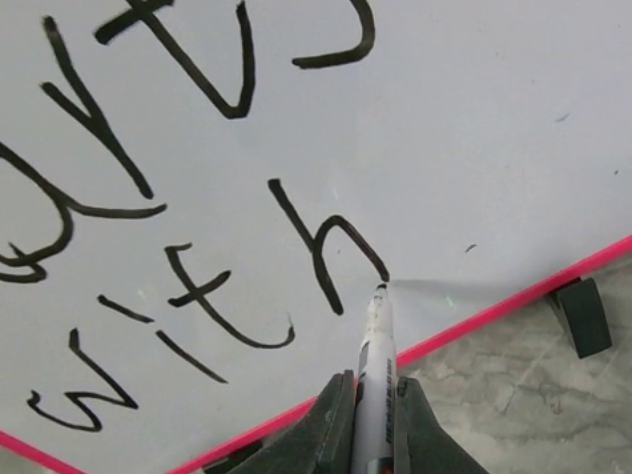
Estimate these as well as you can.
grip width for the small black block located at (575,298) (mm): 14
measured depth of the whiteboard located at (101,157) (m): 0.15
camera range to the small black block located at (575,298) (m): 0.20
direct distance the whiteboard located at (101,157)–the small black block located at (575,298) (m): 0.15
